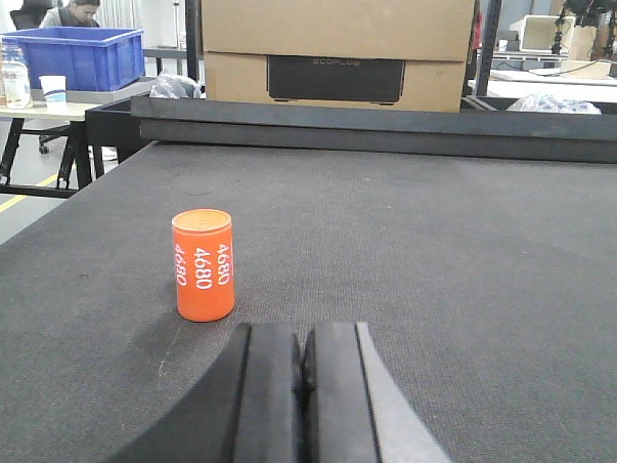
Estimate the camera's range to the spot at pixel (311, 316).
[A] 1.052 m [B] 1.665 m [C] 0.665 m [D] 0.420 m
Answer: D
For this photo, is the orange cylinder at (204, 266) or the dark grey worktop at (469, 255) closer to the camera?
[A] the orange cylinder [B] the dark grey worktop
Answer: A
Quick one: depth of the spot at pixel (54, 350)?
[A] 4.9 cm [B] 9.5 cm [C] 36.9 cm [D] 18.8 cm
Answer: C
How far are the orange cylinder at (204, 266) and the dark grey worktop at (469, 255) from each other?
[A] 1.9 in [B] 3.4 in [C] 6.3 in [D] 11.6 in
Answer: D
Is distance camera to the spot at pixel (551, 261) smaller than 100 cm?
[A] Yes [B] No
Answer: A
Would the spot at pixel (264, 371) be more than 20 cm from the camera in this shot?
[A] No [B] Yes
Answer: A
